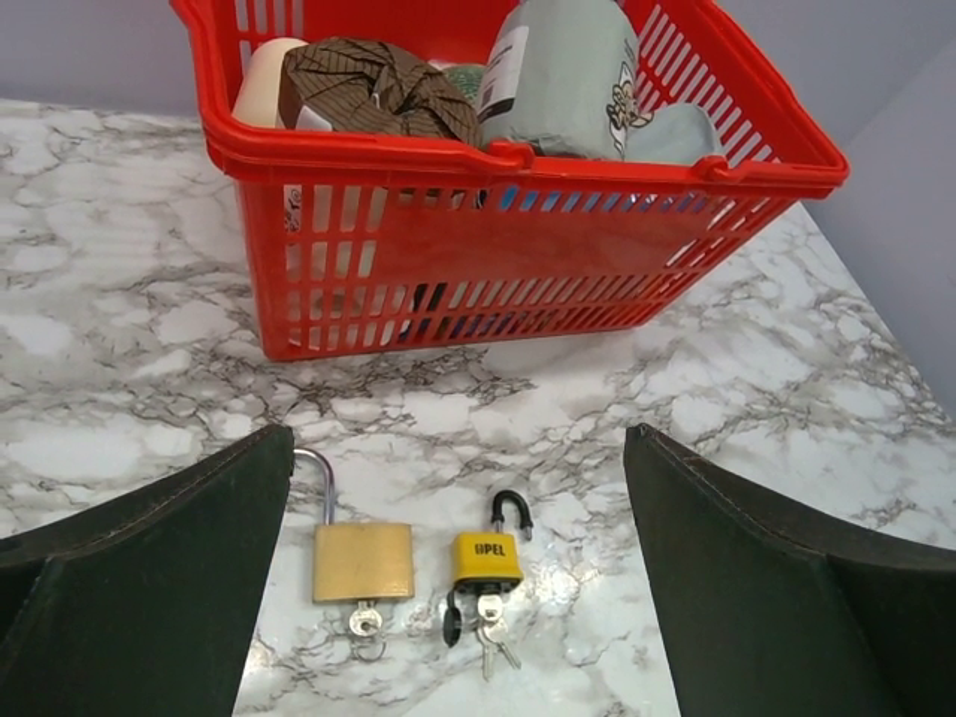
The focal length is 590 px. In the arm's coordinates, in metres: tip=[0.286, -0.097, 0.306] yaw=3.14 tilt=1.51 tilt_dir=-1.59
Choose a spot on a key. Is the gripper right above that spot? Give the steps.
Key: pixel (490, 637)
Where the gripper would land: (332, 649)
Offset right in the picture ≈ 0.106 m
Offset up in the picture ≈ 0.013 m
Picture right, in the arm's axes = (cos(yaw), sin(yaw)) = (cos(3.14), sin(3.14)) = (-1.000, 0.002)
Picture up, in the arm's axes = (-sin(yaw), cos(yaw)) = (-0.002, -1.000)
Move = offset right × picture right + offset up × picture up = 0.106 × (-1.000, 0.002) + 0.013 × (-0.002, -1.000) = (-0.106, -0.013) m
New position = tip + move = (0.286, -0.097) + (-0.106, -0.013) = (0.180, -0.110) m
Length of the move = √((-0.106)² + (-0.013)²) = 0.107 m
Lined up (within 0.02 m)? 0.107 ≥ 0.02, so no
